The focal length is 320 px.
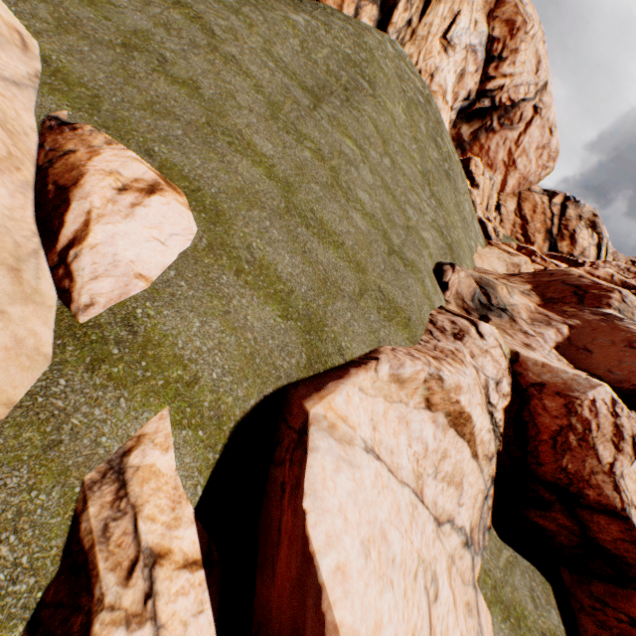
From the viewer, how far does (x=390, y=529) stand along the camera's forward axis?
16.5 feet

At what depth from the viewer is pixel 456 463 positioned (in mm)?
8031

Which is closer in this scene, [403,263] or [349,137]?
[403,263]

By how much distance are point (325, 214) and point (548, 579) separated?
43.0 ft

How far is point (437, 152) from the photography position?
73.6ft

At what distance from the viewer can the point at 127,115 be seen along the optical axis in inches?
282

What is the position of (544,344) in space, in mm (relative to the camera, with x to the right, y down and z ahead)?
(9020, 1051, 12688)

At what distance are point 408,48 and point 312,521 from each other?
3543cm

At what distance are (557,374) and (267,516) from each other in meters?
10.6

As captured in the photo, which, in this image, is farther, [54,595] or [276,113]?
[276,113]

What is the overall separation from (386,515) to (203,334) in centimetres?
420

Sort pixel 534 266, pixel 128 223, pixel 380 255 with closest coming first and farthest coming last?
1. pixel 128 223
2. pixel 380 255
3. pixel 534 266

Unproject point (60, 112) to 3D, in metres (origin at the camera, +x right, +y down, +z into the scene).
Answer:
(-5.09, -4.05, 6.28)

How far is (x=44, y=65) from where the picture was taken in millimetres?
6777

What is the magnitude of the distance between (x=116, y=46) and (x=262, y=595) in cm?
1239

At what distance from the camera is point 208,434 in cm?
471

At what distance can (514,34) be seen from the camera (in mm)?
35969

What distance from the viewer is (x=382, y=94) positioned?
1808 centimetres

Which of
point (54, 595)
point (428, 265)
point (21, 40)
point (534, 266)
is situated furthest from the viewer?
point (534, 266)

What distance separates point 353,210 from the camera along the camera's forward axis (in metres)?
11.0

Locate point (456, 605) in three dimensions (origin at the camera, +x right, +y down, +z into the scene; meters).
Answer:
(2.95, 6.13, 6.77)

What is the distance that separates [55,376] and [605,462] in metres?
13.6

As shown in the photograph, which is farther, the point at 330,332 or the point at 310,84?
the point at 310,84
